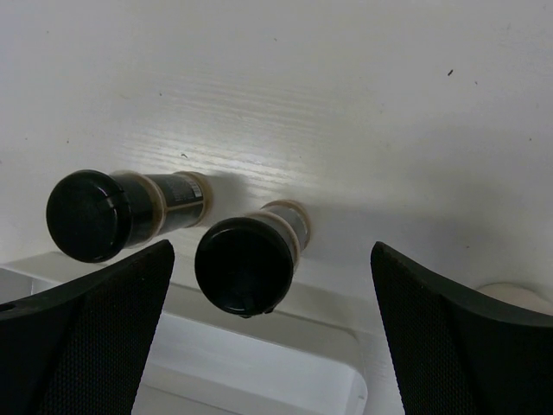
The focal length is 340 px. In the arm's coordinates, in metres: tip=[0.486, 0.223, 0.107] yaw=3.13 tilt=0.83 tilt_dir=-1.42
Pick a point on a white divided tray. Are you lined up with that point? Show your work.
White divided tray: pixel (216, 363)
Where the gripper would land if lowered straight down: (270, 248)
Error right in the picture ≈ -0.061 m
Error up in the picture ≈ -0.106 m
Picture right, in the arm's axes = (cos(yaw), sin(yaw)) = (cos(3.13), sin(3.13)) = (-1.000, 0.012)
Picture up, in the arm's axes = (-sin(yaw), cos(yaw)) = (-0.012, -1.000)
Move = error right · picture right + error up · picture up = -0.061 · (-1.000, 0.012) + (-0.106) · (-0.012, -1.000) = (0.062, 0.105) m
Goal = tip + move = (0.486, 0.223) + (0.062, 0.105) = (0.548, 0.328) m
Length of the move = √(0.062² + 0.105²) = 0.122 m
Lined up (within 0.02 m)? 0.122 ≥ 0.02, so no
